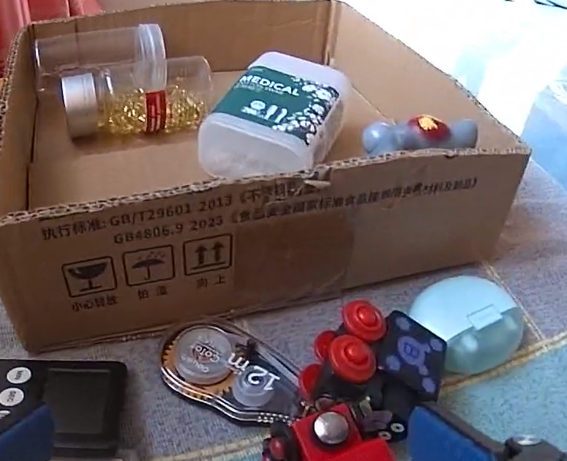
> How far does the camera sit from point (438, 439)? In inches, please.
About 5 in
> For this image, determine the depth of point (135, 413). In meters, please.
About 0.21 m
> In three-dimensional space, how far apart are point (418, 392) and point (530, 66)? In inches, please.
About 34 in
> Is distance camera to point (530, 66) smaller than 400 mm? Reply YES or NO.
NO
